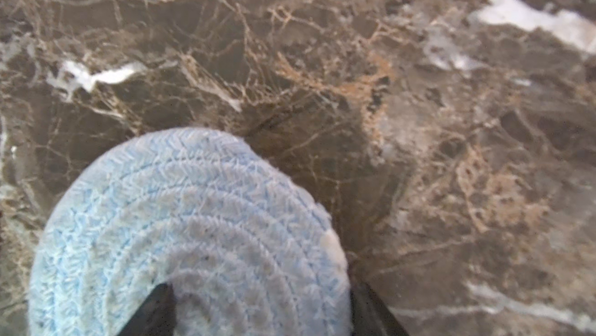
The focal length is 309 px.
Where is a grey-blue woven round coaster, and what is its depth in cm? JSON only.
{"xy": [194, 221], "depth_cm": 9.4}
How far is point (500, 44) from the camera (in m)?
0.097
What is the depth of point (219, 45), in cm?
10.0
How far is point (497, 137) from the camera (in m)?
0.098
